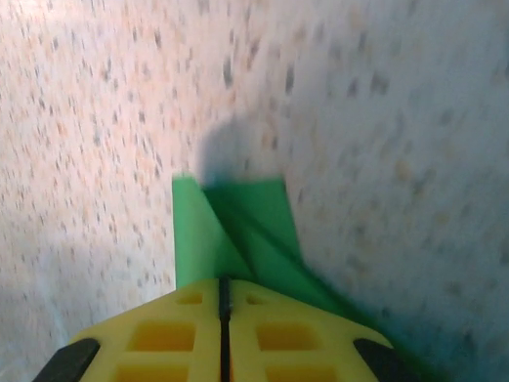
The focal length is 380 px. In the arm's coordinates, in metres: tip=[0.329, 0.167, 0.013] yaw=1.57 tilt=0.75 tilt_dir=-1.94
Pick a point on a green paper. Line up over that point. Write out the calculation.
Green paper: pixel (237, 227)
Where the gripper would land: (238, 290)
Gap right in the image ≈ 0.002 m
Gap up in the image ≈ 0.019 m
Image right, in the arm's axes = (cos(yaw), sin(yaw)) = (cos(1.57), sin(1.57)) = (0.001, 1.000)
Image up, in the arm's axes = (-sin(yaw), cos(yaw)) = (-1.000, 0.001)
Move = gap right × image right + gap up × image up = 0.002 × (0.001, 1.000) + 0.019 × (-1.000, 0.001) = (-0.019, 0.002) m
Goal = tip + move = (0.329, 0.167) + (-0.019, 0.002) = (0.310, 0.169) m
Length of the move = √((-0.019)² + 0.002²) = 0.019 m
Lined up already (within 0.02 m)? 0.019 < 0.02, so yes
